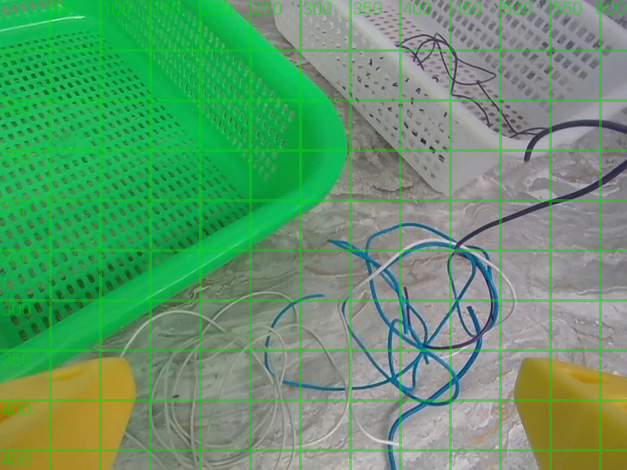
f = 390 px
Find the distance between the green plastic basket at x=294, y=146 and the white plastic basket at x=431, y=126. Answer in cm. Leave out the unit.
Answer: 11.2
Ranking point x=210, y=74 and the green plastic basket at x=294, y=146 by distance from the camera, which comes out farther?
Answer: point x=210, y=74
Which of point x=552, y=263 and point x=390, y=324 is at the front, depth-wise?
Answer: point x=390, y=324
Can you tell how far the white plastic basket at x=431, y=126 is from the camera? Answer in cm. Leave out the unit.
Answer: 29.4
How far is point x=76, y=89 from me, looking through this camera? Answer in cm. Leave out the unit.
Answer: 32.7
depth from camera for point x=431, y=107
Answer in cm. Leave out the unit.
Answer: 27.9
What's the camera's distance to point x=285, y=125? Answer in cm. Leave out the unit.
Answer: 26.1
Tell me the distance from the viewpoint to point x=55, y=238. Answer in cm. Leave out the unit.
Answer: 25.8
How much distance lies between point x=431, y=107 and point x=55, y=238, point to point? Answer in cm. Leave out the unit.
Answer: 27.8
